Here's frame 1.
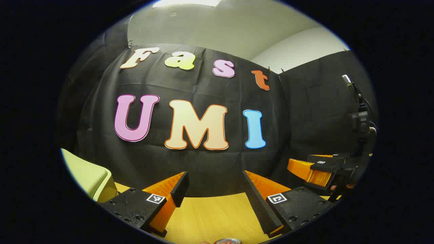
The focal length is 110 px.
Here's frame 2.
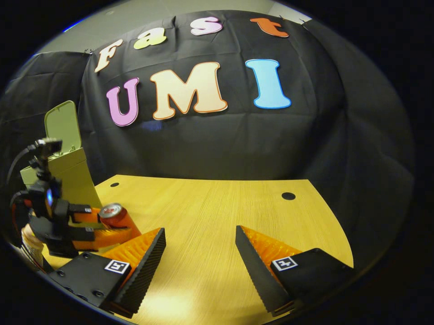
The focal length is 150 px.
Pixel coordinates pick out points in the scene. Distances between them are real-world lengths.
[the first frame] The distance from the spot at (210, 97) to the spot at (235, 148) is 0.37 m.
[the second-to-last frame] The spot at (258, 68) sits 0.90 m from the camera.
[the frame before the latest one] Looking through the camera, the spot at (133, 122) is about 0.44 m away.
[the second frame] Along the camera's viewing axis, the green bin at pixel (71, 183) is 0.24 m out.
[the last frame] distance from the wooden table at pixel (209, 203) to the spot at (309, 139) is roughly 0.53 m
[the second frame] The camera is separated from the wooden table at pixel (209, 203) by 0.50 m.
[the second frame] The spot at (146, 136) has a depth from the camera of 0.68 m.
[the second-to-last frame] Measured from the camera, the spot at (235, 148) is 0.58 m away.
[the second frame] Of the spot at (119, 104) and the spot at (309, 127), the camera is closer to the spot at (309, 127).
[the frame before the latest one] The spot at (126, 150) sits 0.39 m from the camera.
